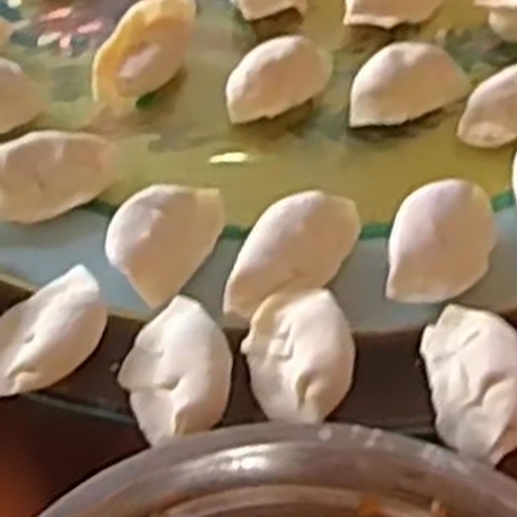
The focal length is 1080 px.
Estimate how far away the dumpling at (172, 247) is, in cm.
46.5
